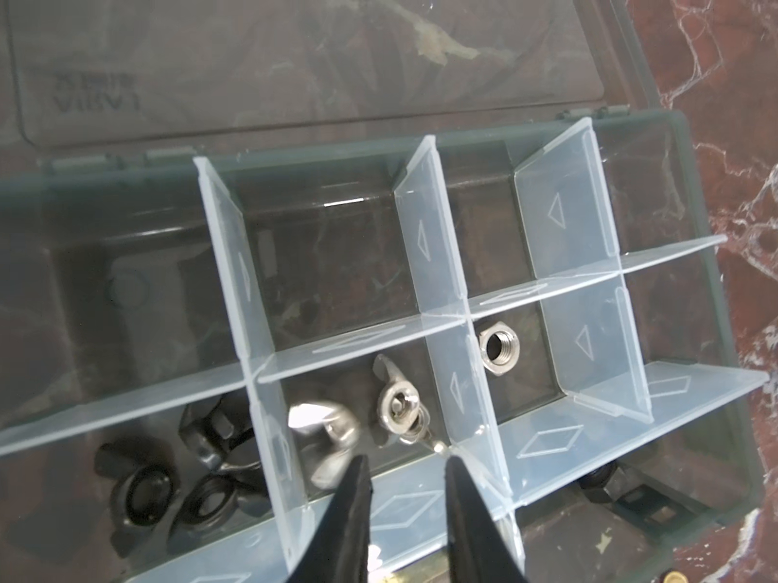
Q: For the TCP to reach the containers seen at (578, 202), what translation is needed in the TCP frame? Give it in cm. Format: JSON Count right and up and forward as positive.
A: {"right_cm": 7.8, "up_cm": 5.4, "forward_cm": 8.8}
